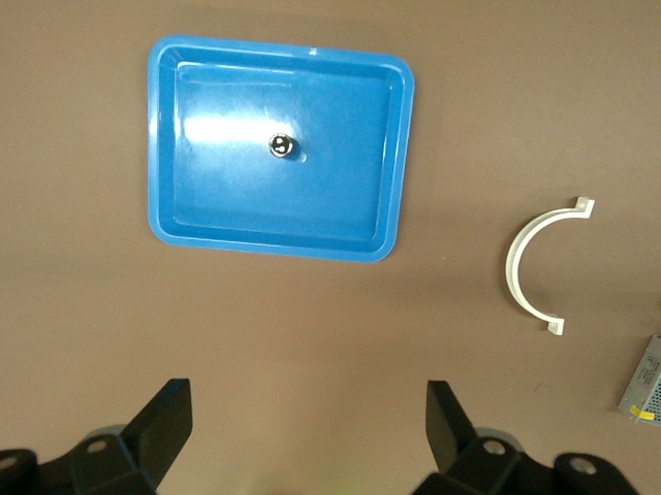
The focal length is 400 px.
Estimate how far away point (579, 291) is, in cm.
58.4
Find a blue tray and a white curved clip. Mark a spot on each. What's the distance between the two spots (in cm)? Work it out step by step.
Blue tray: pixel (225, 191), depth ≈ 55.3 cm
White curved clip: pixel (584, 205), depth ≈ 53.7 cm
Gap across the image ≈ 48.8 cm
Depth gap = 55.3 - 53.7 = 1.6 cm
Total distance = √(gap across the image² + depth gap²) = √(48.8² + 1.6²) = 48.8 cm
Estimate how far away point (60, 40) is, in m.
0.512
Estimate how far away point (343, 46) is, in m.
0.514
